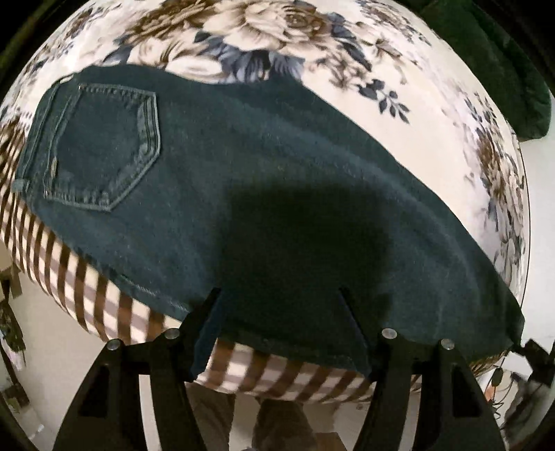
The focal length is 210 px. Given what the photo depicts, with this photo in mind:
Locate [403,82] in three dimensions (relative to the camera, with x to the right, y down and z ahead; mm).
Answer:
(160, -198, 185)

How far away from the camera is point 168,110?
5.67 inches

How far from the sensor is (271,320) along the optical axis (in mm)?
144

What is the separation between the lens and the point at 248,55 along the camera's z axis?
15.7cm

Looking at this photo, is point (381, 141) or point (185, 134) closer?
point (185, 134)

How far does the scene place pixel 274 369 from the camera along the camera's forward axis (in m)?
0.146

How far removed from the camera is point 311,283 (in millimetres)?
150

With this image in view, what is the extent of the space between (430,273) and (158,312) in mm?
243

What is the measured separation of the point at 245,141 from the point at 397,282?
174mm

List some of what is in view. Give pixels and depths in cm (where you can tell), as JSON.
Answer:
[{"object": "brown striped sheet", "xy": [87, 288]}, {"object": "floral bedspread", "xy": [434, 104], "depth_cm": 19.2}, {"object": "dark green pillow", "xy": [503, 69]}]

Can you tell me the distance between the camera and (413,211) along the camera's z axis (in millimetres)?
168

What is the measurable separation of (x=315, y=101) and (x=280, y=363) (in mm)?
227

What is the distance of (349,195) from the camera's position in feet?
0.530

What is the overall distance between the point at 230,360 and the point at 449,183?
0.289 meters

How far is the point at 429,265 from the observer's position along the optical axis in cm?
16.8

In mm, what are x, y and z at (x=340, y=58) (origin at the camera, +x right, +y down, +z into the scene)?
(70, -203, 173)

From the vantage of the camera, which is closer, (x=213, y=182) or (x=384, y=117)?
(x=213, y=182)

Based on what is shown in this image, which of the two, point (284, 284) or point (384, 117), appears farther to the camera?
point (384, 117)
